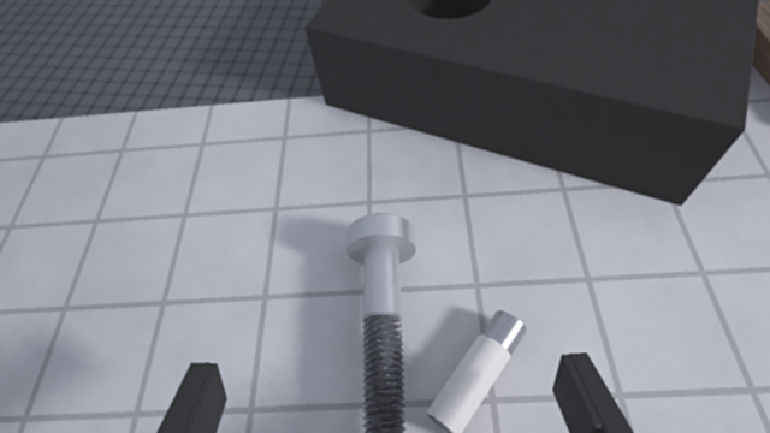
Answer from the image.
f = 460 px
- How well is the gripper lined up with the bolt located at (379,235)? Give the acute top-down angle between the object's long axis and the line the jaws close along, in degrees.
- about 90 deg
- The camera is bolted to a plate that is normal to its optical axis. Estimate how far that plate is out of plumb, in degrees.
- about 58 deg
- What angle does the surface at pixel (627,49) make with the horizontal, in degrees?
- about 0 deg
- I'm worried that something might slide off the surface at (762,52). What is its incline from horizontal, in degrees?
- about 90 deg
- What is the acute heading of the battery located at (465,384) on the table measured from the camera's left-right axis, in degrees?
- about 52 deg
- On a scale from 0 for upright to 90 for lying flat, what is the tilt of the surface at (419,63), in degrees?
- about 0 deg
